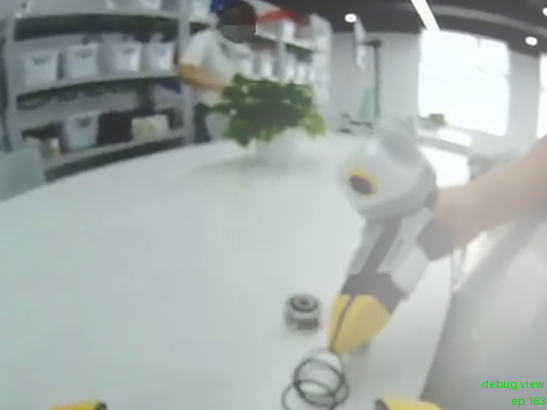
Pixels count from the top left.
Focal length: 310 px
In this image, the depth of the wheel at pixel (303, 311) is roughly 30.3 cm.
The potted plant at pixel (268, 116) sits 91.9 cm from the camera.
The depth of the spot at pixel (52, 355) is 23.2 cm.
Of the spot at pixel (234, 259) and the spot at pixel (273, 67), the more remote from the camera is the spot at pixel (273, 67).
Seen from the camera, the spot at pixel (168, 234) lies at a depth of 51.1 cm.
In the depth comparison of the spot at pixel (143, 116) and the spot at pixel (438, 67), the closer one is the spot at pixel (143, 116).
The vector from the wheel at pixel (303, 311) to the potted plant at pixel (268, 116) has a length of 72.1 cm.
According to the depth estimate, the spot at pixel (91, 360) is 23.7 cm from the camera.
